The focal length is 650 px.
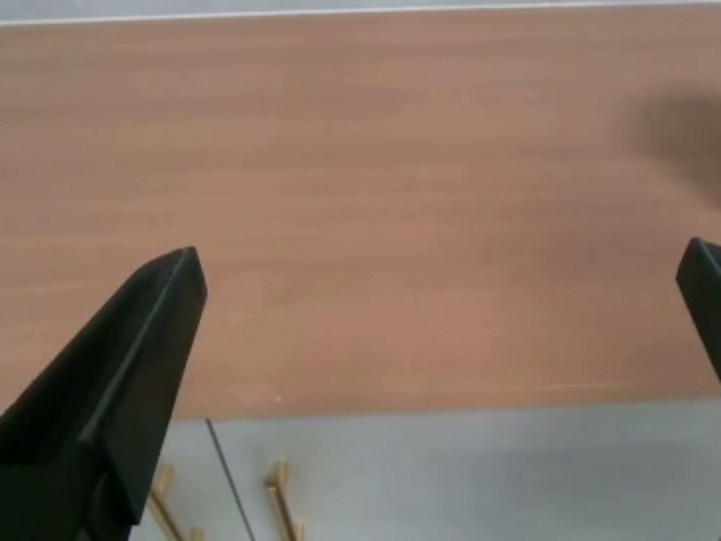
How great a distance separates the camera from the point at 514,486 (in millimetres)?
457

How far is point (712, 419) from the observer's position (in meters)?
0.404

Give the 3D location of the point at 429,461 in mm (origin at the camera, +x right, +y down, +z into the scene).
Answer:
(47, 127, 422)

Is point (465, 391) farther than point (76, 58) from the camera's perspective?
No

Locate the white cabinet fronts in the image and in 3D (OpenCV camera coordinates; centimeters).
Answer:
[516,514], at (12.5, 19.4, 49.5)

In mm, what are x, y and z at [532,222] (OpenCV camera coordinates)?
(133, -37, 484)

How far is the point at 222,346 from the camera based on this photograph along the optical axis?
404 mm

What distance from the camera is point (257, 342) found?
1.325 feet

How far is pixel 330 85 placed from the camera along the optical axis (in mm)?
665

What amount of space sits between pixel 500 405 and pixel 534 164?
0.833 ft

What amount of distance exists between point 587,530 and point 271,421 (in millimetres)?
319

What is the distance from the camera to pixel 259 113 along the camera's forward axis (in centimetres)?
62.6

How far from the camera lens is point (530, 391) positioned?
368mm

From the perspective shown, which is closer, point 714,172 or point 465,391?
point 465,391

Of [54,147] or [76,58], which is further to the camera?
[76,58]

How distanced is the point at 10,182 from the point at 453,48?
0.471 meters

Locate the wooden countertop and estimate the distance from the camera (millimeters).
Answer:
[360, 149], 571 millimeters

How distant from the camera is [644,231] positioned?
468mm

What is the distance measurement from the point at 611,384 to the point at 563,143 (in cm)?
27.3
